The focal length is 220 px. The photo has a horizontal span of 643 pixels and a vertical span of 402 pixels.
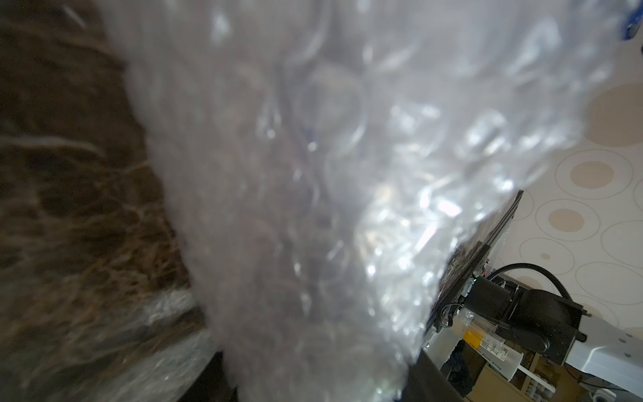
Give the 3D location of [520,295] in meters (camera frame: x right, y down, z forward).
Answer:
(0.343, 0.151, 0.381)

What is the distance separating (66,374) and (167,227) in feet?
0.160

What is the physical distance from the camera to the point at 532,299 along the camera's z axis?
359 millimetres

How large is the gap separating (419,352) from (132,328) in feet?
0.299

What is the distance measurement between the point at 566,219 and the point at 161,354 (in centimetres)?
78.9

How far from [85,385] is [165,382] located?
0.026 meters

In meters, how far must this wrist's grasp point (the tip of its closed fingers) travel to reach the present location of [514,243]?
0.782

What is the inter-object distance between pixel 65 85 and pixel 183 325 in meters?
0.078

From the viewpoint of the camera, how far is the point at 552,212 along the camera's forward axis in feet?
1.797

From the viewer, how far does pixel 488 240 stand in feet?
1.587

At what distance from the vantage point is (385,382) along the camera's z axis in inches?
2.27

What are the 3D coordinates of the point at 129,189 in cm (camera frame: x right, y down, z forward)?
(-5.2, -0.3, 6.1)

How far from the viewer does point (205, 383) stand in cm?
6.0

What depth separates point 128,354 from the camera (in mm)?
76

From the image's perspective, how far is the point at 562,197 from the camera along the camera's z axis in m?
0.521

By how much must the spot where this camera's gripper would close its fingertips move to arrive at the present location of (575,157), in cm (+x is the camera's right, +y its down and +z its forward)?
(54.4, -13.6, 38.1)

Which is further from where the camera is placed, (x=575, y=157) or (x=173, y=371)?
(x=575, y=157)

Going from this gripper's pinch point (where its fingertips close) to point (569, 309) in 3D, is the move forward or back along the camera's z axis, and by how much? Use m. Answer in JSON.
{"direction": "forward", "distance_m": 0.239}

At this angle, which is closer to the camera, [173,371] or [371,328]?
[371,328]

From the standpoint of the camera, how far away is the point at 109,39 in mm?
50

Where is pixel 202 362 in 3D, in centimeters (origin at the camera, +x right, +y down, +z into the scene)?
(-5.0, 6.6, 9.8)

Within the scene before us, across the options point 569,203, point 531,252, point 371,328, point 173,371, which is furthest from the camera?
point 531,252

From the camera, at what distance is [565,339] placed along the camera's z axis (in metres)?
0.309

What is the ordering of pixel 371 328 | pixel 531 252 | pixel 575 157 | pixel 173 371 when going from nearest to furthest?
pixel 371 328 < pixel 173 371 < pixel 575 157 < pixel 531 252

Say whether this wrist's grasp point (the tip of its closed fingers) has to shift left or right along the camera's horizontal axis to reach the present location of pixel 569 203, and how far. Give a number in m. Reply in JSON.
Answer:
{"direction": "right", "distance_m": 0.577}

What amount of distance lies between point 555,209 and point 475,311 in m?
0.361

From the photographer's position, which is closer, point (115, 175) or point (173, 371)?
point (115, 175)
